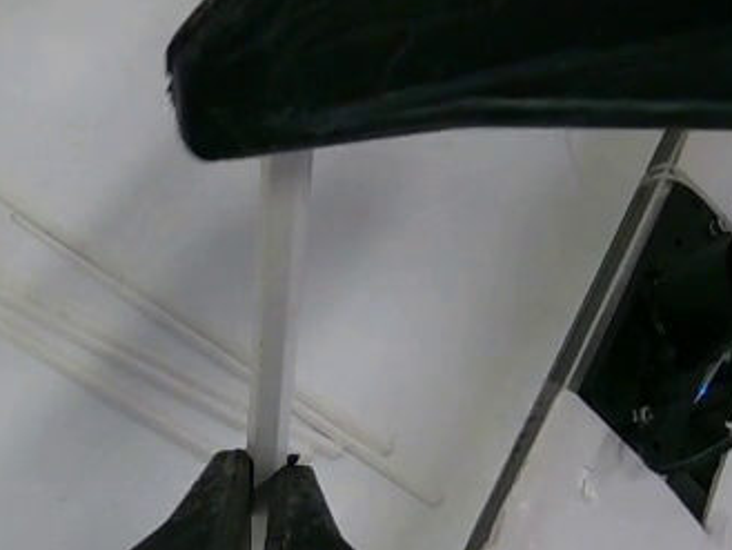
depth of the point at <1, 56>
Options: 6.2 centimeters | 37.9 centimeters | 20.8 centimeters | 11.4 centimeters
37.9 centimeters
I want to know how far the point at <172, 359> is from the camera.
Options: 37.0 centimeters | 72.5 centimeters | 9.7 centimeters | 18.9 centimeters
37.0 centimeters
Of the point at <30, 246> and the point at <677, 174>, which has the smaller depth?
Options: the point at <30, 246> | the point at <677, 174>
the point at <30, 246>
